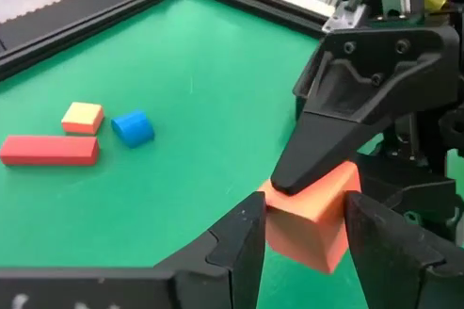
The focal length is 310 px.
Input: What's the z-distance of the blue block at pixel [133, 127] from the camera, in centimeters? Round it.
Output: Estimated at 31 cm.
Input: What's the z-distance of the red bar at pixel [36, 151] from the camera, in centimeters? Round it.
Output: Estimated at 28 cm.
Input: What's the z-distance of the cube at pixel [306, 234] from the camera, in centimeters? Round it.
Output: Estimated at 10 cm.
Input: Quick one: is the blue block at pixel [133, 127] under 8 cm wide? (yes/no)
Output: Yes
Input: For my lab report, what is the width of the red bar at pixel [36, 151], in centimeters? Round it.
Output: About 3 cm across.
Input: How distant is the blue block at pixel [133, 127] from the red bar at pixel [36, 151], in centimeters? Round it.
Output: Straight line: 8 cm.
